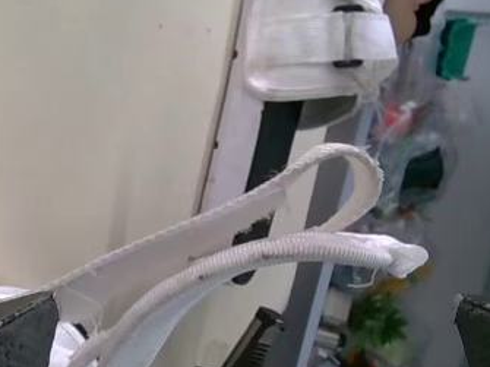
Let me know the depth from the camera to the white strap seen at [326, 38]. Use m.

Roughly 0.298 m

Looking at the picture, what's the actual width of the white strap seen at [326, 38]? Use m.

Roughly 0.025 m

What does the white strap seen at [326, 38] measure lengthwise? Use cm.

Roughly 6.5 cm

